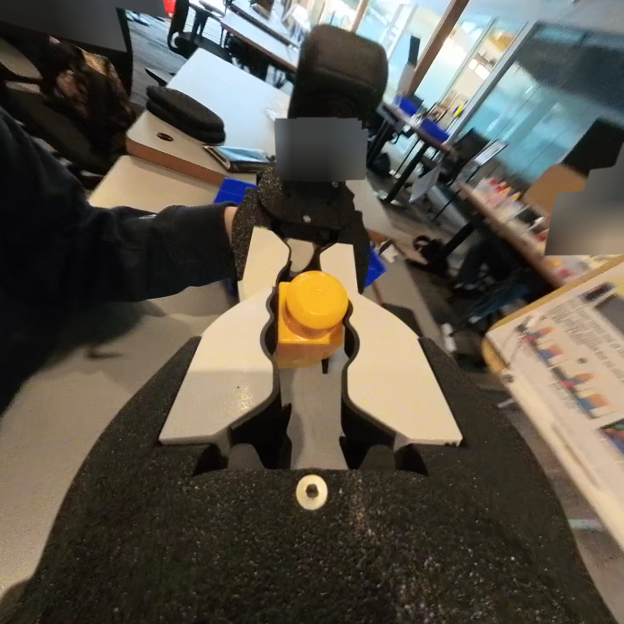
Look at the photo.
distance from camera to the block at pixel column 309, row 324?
approx. 10.5 centimeters
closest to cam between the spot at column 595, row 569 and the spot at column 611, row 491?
the spot at column 611, row 491
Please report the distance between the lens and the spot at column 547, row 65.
approx. 379.6 centimeters
